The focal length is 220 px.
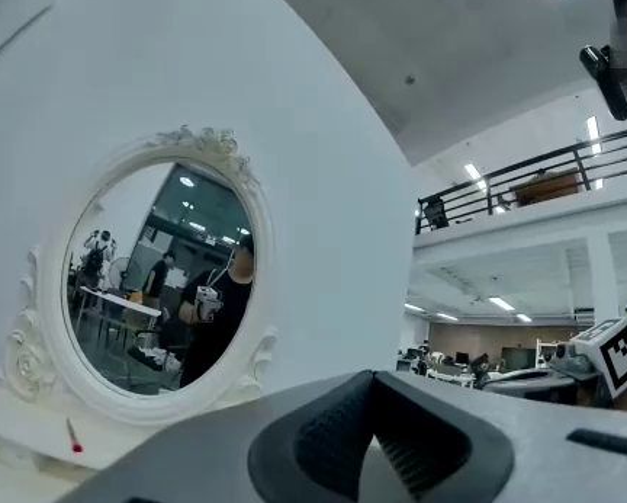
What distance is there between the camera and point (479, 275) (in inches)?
126.84

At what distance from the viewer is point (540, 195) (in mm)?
1885

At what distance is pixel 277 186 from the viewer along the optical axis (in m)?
0.646

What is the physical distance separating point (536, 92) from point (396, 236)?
453.3cm

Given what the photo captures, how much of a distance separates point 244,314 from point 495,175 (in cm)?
386.7

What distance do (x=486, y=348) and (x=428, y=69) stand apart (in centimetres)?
734.9

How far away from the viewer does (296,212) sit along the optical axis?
0.660 m

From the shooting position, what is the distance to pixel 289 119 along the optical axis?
70.2 cm

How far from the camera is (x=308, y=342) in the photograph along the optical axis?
0.607 meters

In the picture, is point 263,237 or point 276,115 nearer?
point 263,237

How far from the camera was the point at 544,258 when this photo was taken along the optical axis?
1.826 m

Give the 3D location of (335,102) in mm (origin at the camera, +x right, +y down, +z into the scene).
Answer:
(66, -619, 827)

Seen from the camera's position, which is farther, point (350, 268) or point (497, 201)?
point (497, 201)

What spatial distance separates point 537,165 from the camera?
7.383 feet

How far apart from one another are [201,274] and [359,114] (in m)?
0.886

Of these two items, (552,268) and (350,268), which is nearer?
(350,268)

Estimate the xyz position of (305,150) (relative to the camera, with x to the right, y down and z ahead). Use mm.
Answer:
(-35, -334, 711)
